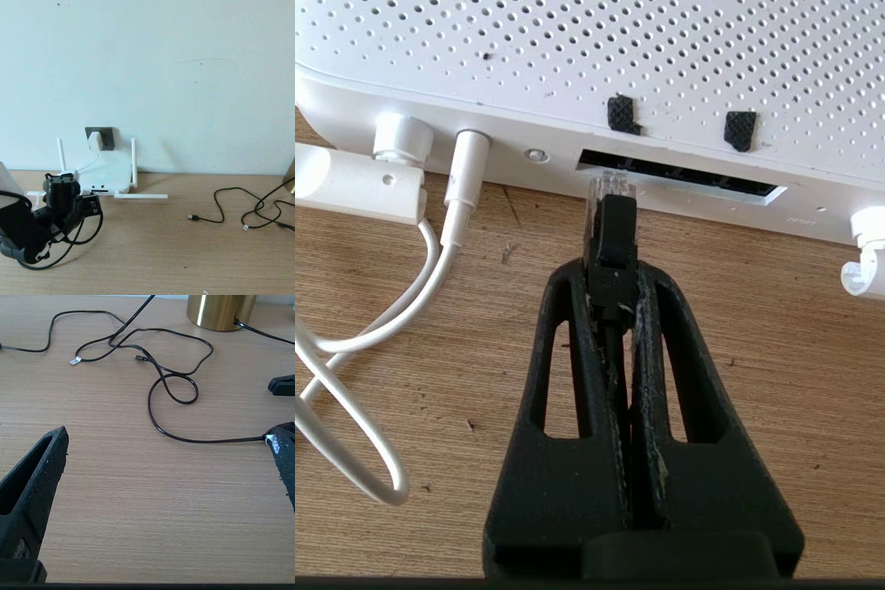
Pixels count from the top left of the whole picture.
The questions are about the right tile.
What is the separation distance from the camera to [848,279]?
0.157 metres

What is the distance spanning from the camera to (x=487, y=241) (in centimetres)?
15.6

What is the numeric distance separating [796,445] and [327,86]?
0.515 feet

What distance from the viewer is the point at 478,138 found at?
13.5 centimetres

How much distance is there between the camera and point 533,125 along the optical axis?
13.0cm

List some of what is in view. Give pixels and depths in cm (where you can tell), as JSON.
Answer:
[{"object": "ethernet cable", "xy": [610, 234]}, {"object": "router", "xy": [645, 73], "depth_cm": 13.7}]

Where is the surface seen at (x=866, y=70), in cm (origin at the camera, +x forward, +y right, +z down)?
(15.1, 7.6, -6.2)

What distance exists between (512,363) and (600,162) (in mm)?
61

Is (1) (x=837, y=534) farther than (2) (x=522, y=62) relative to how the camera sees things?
Yes

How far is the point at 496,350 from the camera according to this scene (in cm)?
14.8

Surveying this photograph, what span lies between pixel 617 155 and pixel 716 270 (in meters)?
0.052

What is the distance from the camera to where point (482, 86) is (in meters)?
0.128

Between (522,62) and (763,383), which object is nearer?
(522,62)

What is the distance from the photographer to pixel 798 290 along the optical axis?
17.3cm

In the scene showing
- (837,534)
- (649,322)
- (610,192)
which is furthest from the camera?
(837,534)

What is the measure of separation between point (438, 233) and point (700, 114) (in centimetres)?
7.9

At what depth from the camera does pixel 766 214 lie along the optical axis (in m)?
0.164

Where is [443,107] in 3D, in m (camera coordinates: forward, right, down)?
(0.127, -0.035, -0.045)
